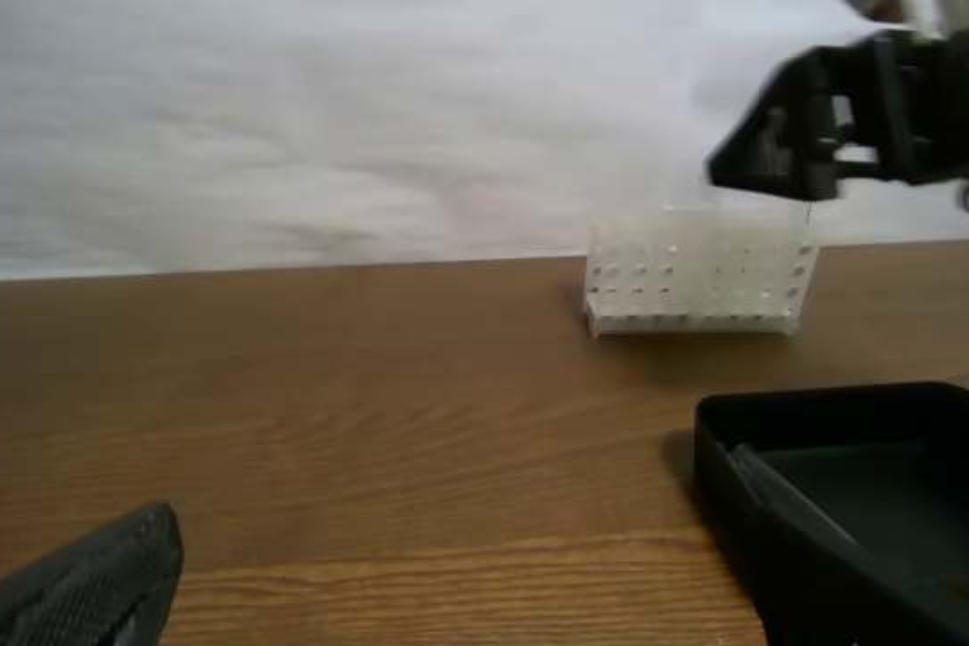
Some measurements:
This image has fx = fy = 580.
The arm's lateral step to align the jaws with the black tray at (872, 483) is 24.2 centimeters to the right.
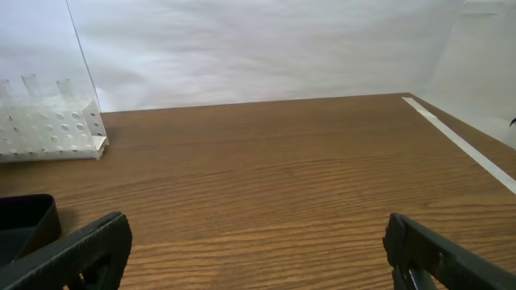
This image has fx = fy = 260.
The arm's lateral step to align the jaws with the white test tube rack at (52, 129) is 33.3 centimeters to the left.
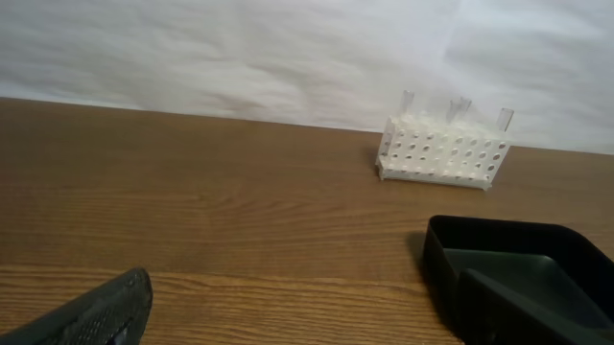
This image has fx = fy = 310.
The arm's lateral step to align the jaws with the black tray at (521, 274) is 24.1 centimeters to the right.
